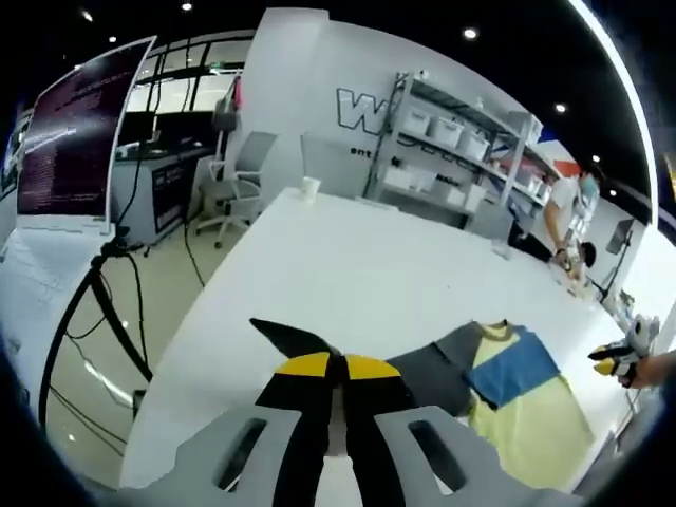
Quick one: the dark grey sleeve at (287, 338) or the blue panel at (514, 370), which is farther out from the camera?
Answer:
The blue panel
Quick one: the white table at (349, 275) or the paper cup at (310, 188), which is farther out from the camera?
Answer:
The paper cup
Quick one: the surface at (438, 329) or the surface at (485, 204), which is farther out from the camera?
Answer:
The surface at (485, 204)
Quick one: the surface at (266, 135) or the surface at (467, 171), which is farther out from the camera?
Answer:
The surface at (467, 171)
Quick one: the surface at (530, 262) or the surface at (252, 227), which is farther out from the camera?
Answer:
The surface at (530, 262)
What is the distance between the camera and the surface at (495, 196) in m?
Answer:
~2.177 metres
